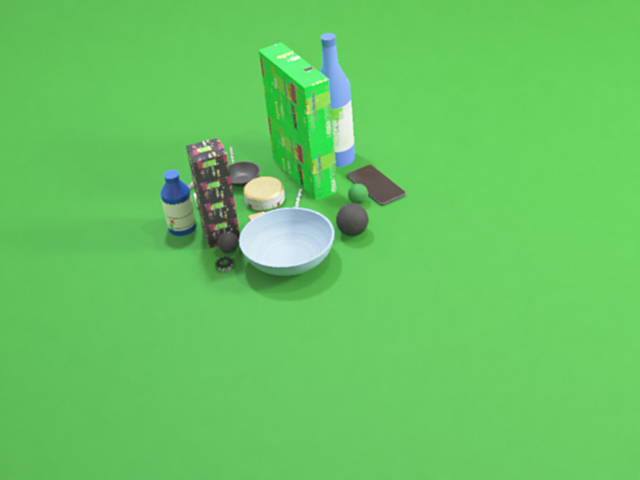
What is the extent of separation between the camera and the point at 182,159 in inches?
87.42

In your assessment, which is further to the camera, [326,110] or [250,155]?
[250,155]

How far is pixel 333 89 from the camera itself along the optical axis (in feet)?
6.650

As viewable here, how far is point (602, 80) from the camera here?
234.7cm

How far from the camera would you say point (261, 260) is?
6.214 ft

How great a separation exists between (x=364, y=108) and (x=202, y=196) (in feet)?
2.031

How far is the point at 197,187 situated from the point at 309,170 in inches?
10.65

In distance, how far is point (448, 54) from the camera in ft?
8.245

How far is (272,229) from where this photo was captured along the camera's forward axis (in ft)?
6.374

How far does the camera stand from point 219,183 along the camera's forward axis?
6.126 feet

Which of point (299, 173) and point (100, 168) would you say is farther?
point (100, 168)

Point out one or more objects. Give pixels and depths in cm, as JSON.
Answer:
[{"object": "bowl", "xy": [243, 173], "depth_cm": 214.5}]

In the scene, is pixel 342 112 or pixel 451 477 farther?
pixel 342 112

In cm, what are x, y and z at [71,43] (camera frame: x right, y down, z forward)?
(-71.3, -56.3, 274.4)

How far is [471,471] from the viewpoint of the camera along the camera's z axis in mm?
1469

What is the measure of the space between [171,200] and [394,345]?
0.562m

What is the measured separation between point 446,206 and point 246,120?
0.598m

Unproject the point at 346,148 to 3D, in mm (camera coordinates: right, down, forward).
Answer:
(59, -203, 2122)
